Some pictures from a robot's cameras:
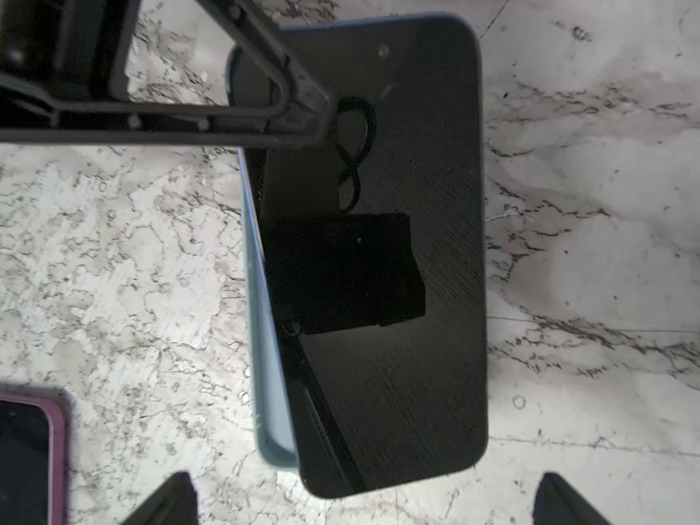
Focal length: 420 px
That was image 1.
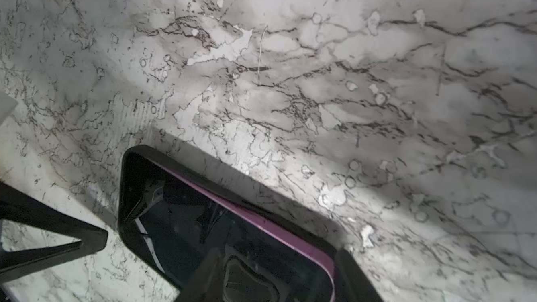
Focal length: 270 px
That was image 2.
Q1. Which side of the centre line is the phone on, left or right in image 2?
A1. Left

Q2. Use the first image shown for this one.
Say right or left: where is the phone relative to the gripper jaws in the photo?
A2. Left

